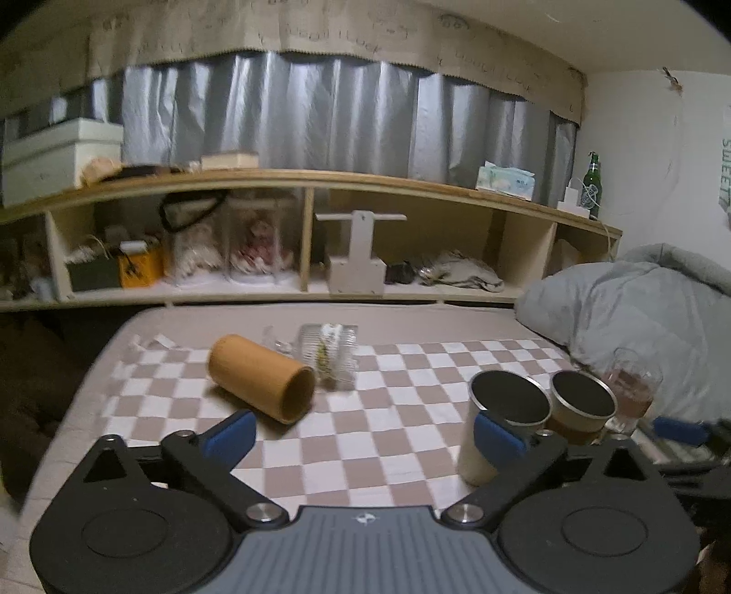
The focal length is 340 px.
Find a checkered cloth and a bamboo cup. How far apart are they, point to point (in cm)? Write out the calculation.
Checkered cloth: at (389, 425), depth ≈ 38.7 cm
Bamboo cup: at (261, 377), depth ≈ 34.9 cm
Gap in the image plane ≈ 15.1 cm
Depth gap = 38.7 − 34.9 = 3.8 cm
Straight-line distance = √(gap in the image plane² + depth gap²) = √(15.1² + 3.8²) = 15.6 cm
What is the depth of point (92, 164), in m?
0.535
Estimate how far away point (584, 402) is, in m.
0.323
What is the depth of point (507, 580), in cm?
4.0
